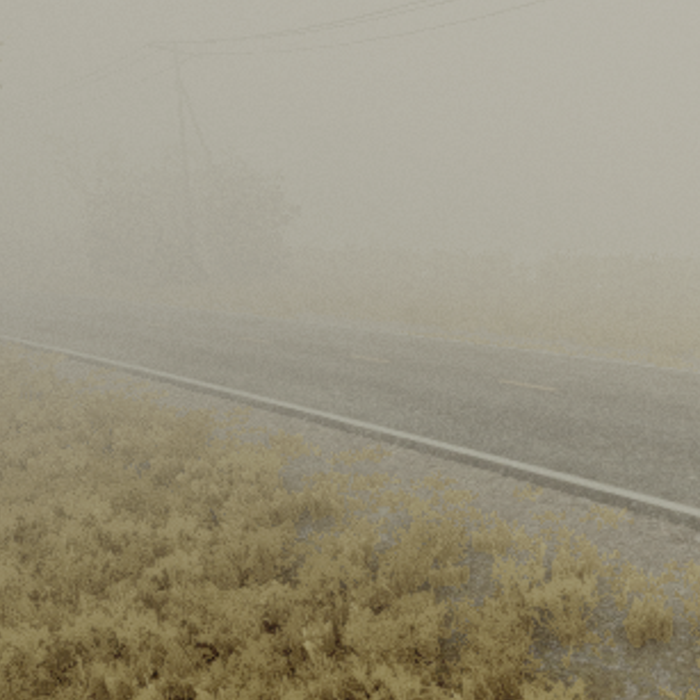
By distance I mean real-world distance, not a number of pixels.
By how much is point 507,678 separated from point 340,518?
414 centimetres

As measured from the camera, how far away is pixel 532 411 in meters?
12.9

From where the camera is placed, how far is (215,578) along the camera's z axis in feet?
26.7

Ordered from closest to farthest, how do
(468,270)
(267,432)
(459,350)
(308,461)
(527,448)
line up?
(527,448) < (308,461) < (267,432) < (459,350) < (468,270)

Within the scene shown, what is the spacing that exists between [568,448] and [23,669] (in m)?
7.67

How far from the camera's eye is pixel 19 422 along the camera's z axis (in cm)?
1593

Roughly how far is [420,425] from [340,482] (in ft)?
8.68

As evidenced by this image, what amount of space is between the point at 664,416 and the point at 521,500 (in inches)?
160

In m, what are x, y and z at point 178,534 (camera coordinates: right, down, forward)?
(-1.99, 2.25, 9.04)

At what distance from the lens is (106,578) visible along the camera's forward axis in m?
8.29

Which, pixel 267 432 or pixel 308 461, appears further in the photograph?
pixel 267 432

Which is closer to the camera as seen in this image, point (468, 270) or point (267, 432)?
point (267, 432)

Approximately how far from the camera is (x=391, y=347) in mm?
20096

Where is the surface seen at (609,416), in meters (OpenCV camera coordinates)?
(4.57, 1.14, 12.21)

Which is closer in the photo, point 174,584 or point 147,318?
point 174,584

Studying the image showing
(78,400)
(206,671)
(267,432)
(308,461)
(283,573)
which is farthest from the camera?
(78,400)

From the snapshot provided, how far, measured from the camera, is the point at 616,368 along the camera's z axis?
634 inches
